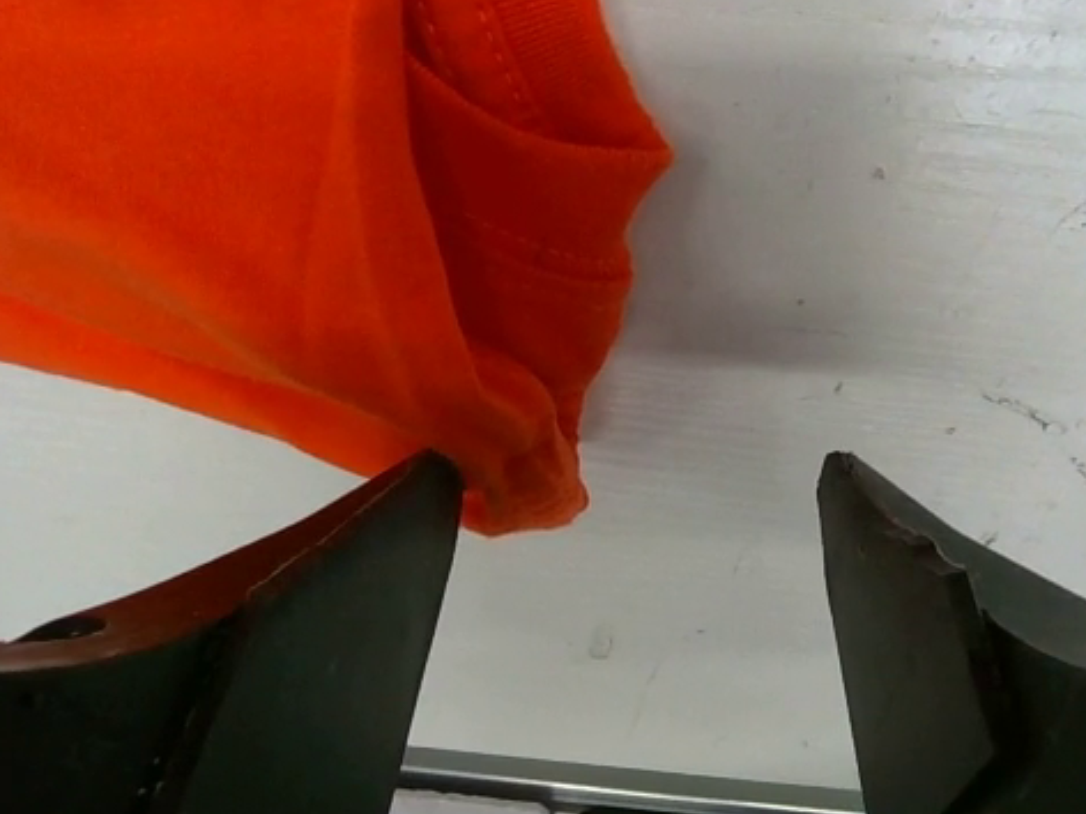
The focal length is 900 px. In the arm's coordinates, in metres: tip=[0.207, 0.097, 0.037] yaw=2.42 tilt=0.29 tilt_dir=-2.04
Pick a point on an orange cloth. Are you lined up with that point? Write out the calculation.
Orange cloth: pixel (302, 152)
Spot straight below the gripper: (653, 377)
Offset right in the image ≈ -0.051 m
Offset up in the image ≈ 0.050 m
Image right, in the arm's axes = (cos(yaw), sin(yaw)) = (cos(2.42), sin(2.42)) = (-0.751, 0.661)
Image up, in the arm's axes = (-sin(yaw), cos(yaw)) = (-0.661, -0.751)
Move = offset right × image right + offset up × image up = -0.051 × (-0.751, 0.661) + 0.050 × (-0.661, -0.751) = (0.005, -0.071) m
New position = tip + move = (0.207, 0.097) + (0.005, -0.071) = (0.212, 0.026) m
Length of the move = √(0.005² + (-0.071)²) = 0.071 m
Lined up (within 0.02 m)? 0.071 ≥ 0.02, so no
